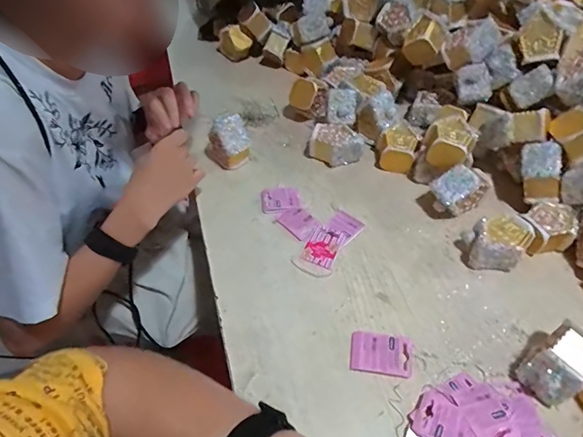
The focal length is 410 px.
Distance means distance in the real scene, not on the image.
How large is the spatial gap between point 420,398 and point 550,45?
53.4 cm

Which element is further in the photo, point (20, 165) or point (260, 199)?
point (260, 199)

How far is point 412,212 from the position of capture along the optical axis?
614 mm

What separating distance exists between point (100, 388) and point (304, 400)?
0.760 ft

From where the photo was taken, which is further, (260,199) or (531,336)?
(260,199)

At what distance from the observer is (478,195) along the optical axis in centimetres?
60.0

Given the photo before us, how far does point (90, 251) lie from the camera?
0.51 metres

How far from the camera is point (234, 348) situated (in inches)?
19.05

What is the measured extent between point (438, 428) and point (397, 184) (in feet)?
1.20

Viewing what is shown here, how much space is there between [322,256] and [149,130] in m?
0.34

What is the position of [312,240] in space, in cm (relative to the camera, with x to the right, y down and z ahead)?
(2.9, 3.2, 57.8)

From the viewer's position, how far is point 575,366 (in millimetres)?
408

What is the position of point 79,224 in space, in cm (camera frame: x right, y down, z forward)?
(-28.0, 0.8, 54.2)

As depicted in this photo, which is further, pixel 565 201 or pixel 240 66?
pixel 240 66

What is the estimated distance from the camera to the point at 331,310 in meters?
0.51

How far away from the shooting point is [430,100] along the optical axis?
2.376ft

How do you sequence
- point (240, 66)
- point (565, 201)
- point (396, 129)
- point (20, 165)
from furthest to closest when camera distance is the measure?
point (240, 66) > point (396, 129) > point (565, 201) > point (20, 165)

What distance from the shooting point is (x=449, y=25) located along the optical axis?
692 millimetres

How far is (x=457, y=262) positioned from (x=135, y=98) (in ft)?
1.94

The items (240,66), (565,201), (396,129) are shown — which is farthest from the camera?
(240,66)

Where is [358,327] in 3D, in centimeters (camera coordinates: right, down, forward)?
(8.1, 13.2, 49.5)

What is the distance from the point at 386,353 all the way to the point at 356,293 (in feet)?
0.28

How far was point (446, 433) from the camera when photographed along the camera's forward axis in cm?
40.4
